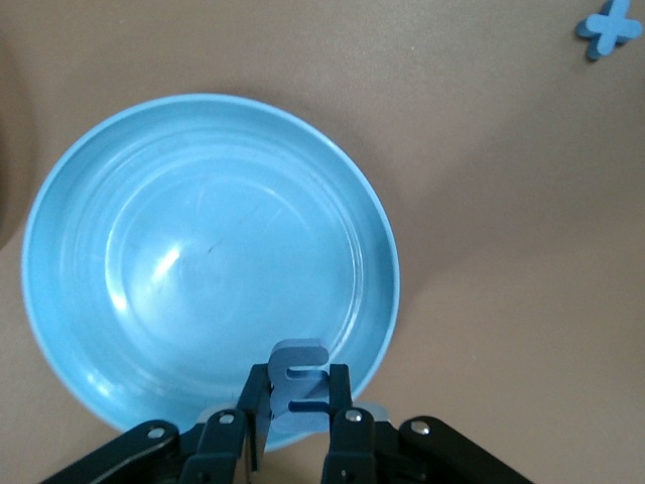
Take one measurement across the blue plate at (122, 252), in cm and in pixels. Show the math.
True span ≈ 20.0 cm
Edges: (23, 292), (388, 223)
Span in pixels = sqrt((388 - 23)^2 + (292 - 223)^2) = 371 px
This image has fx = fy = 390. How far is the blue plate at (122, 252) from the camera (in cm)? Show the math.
Distance = focal length * true span / span in pixels = 390 * 20.0 / 371 = 21.0 cm
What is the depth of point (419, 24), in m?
0.210
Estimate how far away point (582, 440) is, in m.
0.264
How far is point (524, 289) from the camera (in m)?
0.241
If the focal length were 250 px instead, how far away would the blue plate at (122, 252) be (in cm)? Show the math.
Distance = focal length * true span / span in pixels = 250 * 20.0 / 371 = 13.5 cm
